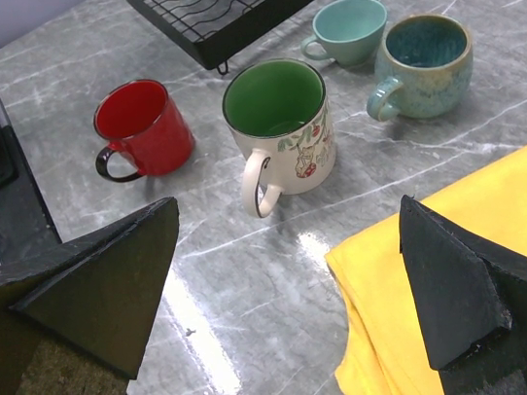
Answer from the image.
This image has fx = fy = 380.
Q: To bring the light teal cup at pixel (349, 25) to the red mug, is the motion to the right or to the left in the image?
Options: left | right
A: left
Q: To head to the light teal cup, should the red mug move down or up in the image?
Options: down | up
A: up
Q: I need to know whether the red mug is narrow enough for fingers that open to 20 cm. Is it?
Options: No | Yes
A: Yes
